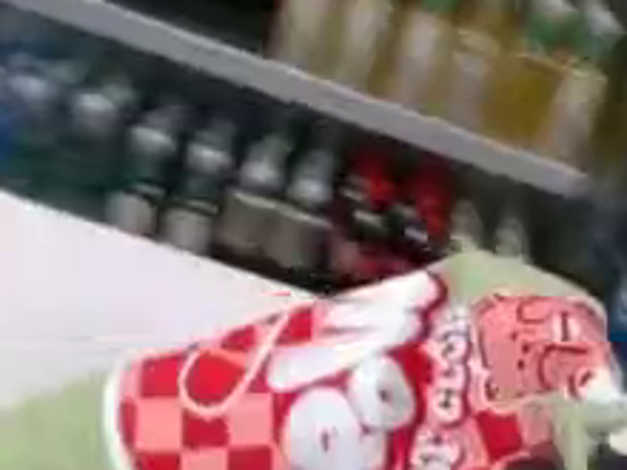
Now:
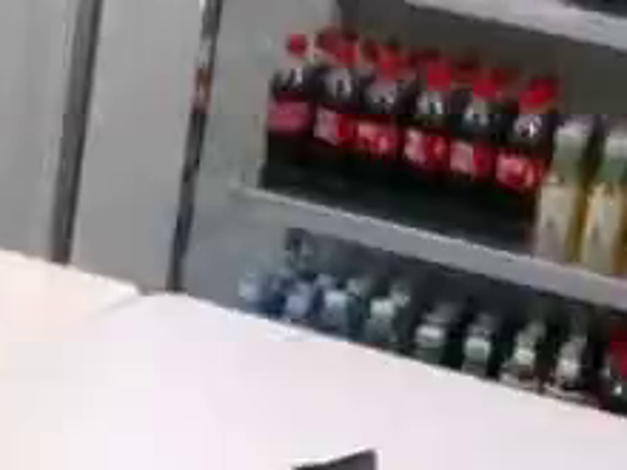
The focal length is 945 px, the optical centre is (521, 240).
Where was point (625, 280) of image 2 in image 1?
[385, 101]
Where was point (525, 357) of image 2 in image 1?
[261, 174]
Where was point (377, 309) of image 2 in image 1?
[84, 102]
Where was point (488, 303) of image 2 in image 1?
[223, 109]
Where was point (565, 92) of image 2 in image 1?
out of view
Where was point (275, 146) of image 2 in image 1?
out of view
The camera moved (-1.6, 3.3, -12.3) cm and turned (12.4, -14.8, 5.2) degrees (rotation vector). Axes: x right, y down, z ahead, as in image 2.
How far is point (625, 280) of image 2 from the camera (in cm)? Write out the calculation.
Same point in image 1: (385, 101)
Lens distortion: small
Corrected for the turn = (385, 101) rotated by (-12.4, 14.8, -5.2) degrees = (629, 309)
Shift in y = 309 - 280 = 29 px
Pixels from centre = 309 - 240 = 69 px
Depth = (focal length × move down - pixels from centre × move ahead) / shift = (945 × 3.3 - 69 × (-12.3)) / 29 = (3118.5 - (-848.7)) / 29 = 3967.2 / 29 = 136.8 cm
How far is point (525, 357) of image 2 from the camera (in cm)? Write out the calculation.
Same point in image 1: (261, 174)
Lens distortion: small
Corrected for the turn = (261, 174) rotated by (-12.4, 14.8, -5.2) degrees = (515, 392)
Shift in y = 392 - 357 = 35 px
Pixels from centre = 392 - 240 = 152 px
Depth = (focal length × move down - pixels from centre × move ahead) / shift = (945 × 3.3 - 152 × (-12.3)) / 35 = (3118.5 - (-1869.6)) / 35 = 4988.1 / 35 = 142.5 cm
